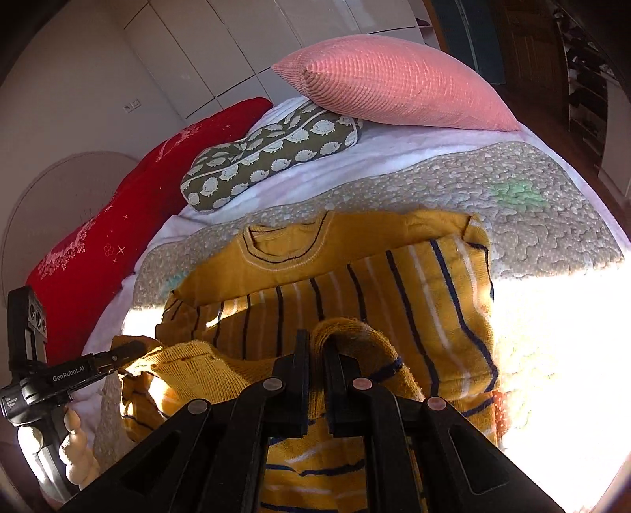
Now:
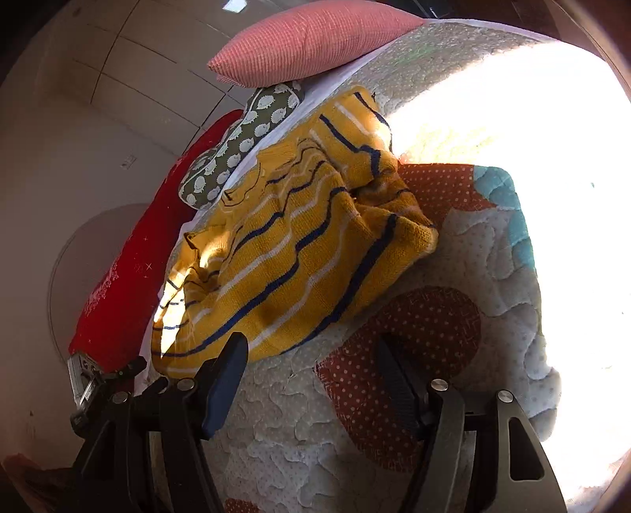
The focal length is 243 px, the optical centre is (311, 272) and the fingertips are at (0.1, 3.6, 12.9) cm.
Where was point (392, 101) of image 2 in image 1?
[501, 263]
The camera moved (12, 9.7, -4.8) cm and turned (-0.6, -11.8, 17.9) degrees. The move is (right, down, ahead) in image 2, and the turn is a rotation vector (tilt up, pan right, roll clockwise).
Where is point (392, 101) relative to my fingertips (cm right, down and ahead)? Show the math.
Match in image 1: (501, 263)
Lens distortion: too large to triangulate
Depth ≈ 18.1 cm
Right of the camera ≈ 7.8 cm
Down from the camera ≈ -16.4 cm
From the fingertips = (right, down, depth) - fingertips = (7.8, -16.4, 18.1) - (0.1, 3.6, 12.9) = (7.7, -20.0, 5.2) cm
Between the fingers? no
